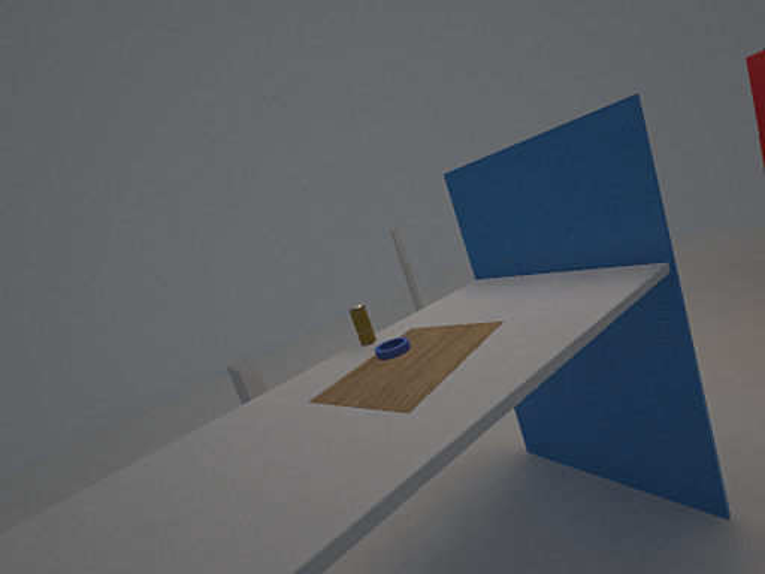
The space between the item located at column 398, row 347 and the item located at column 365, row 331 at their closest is 4.3 in.
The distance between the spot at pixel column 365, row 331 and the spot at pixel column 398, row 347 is 8.4 in.
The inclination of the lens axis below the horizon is 9 degrees.
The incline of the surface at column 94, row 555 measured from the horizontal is 0 degrees.
